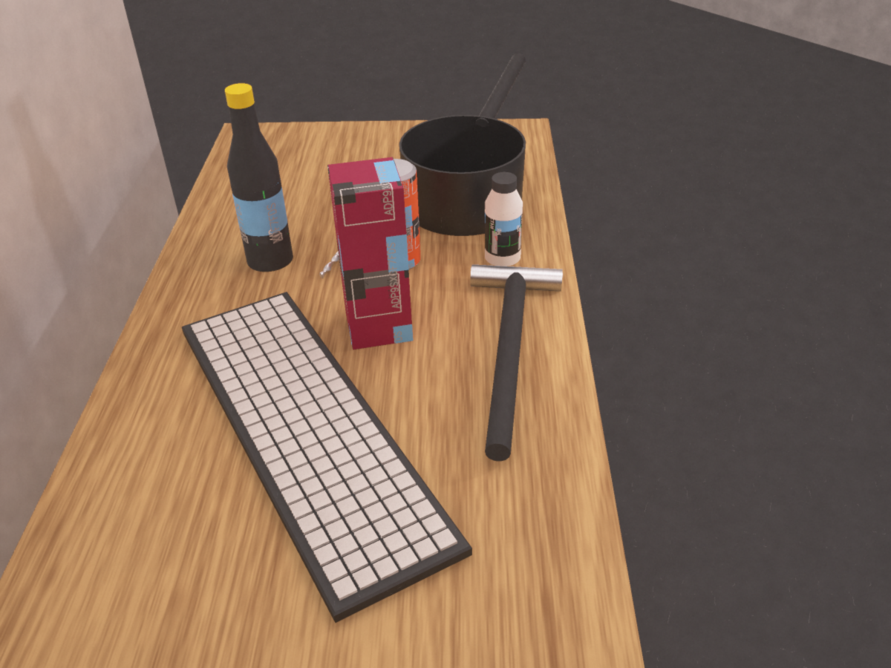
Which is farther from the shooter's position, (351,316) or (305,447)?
(351,316)

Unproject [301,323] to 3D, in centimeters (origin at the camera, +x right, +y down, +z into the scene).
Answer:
(-16.5, -1.1, 96.9)

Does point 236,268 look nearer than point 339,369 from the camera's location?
No

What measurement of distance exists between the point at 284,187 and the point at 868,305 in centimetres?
166.5

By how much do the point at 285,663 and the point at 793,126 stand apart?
2902 mm

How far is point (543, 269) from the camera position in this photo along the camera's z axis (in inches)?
40.32

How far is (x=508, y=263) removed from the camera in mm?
1076

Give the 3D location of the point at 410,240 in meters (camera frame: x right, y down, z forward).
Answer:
(-0.043, -0.116, 1.046)

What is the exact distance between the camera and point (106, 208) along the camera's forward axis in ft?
4.070

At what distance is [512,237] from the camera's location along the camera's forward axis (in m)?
1.052

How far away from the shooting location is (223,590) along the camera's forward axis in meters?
0.719

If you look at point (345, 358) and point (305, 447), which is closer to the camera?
point (305, 447)

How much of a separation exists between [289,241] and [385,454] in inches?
15.23

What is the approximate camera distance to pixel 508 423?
832 millimetres

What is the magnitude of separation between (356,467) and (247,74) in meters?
3.051

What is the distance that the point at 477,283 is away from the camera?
1.032m

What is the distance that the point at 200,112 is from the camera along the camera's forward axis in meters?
3.234
